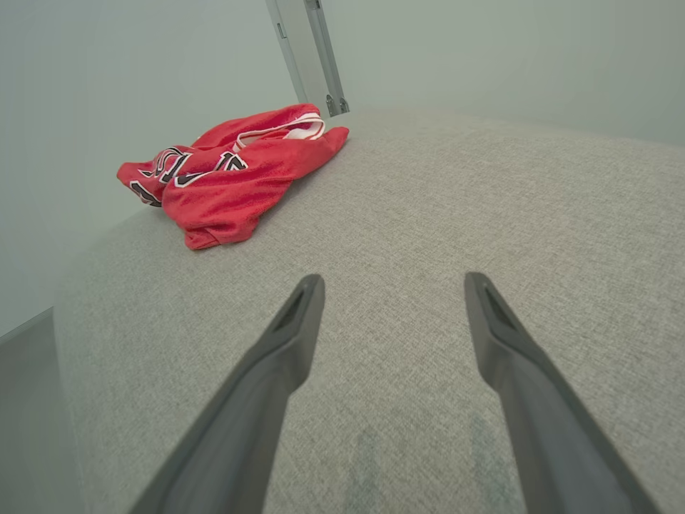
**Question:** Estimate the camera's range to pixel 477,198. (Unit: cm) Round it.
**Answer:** 25

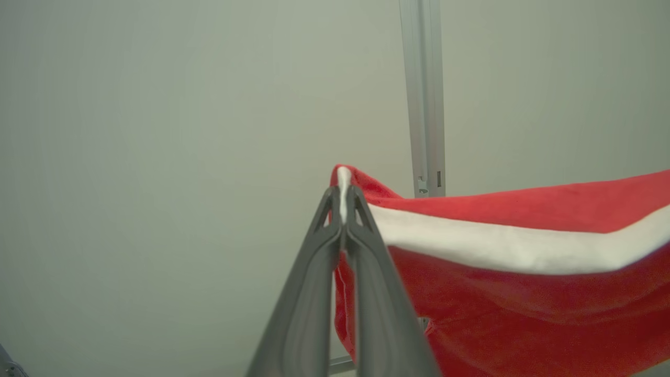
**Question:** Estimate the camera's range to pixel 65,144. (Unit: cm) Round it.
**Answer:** 43

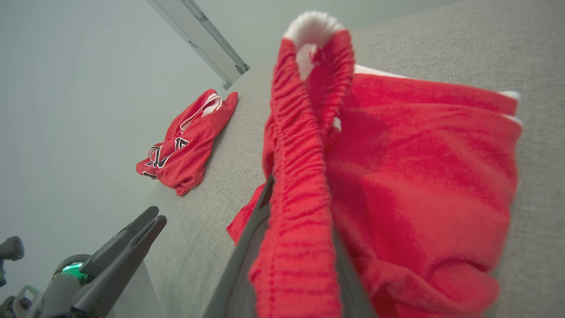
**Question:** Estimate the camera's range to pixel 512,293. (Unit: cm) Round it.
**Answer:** 9

